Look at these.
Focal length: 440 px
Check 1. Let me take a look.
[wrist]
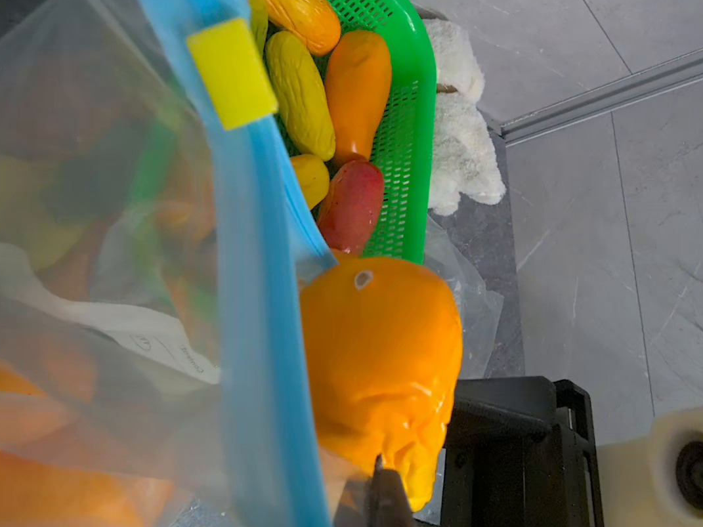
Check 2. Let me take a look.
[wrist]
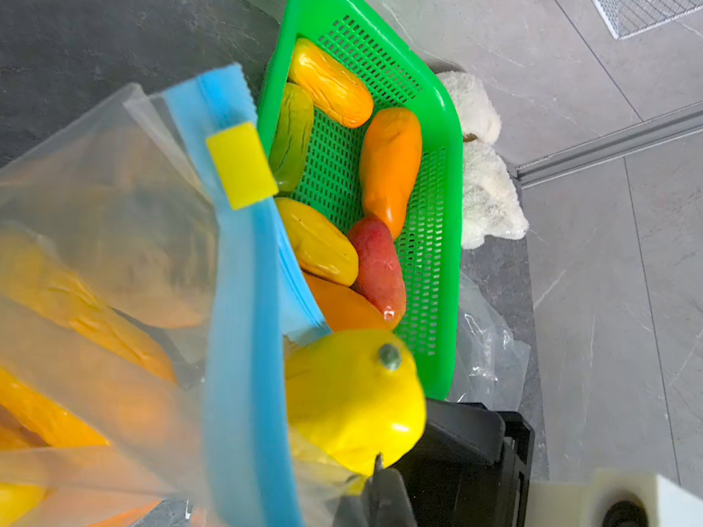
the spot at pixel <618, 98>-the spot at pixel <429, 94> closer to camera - the spot at pixel <429, 94>
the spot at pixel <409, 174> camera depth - 51.7cm
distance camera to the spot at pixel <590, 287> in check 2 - 81.8cm
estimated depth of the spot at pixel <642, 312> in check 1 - 72.0cm
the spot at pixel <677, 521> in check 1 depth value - 12.4cm
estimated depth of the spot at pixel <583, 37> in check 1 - 63.0cm
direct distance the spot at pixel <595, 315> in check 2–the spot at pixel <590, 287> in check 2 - 5.0cm
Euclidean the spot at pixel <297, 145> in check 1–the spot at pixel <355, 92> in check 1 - 9.1cm
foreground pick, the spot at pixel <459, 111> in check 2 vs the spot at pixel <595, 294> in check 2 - the spot at pixel <459, 111> in check 2
